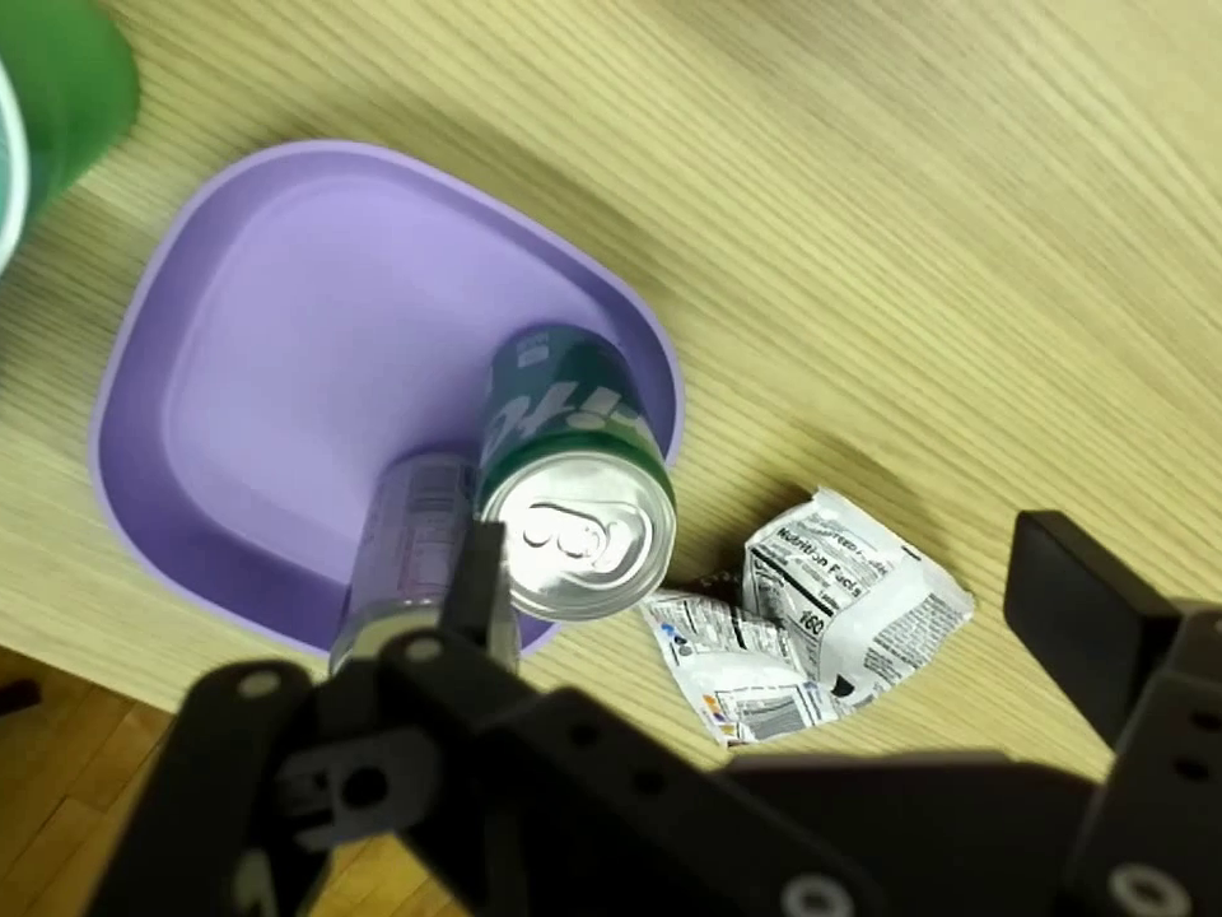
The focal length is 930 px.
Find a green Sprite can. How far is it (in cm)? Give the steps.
Position in the image: (573, 469)
Opposite edges: (480, 504), (655, 442)
Size in the image = √((655 − 480)² + (504 − 442)²) = 186 px
Actual size ≈ 5.2 cm
Depth = focal length × actual size / size in the image = 930 × 5.2 / 186 = 26.0 cm
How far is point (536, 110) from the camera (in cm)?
30.5
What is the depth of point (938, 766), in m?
0.093
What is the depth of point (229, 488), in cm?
35.3
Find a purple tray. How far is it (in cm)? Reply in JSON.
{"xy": [341, 282], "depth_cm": 32.2}
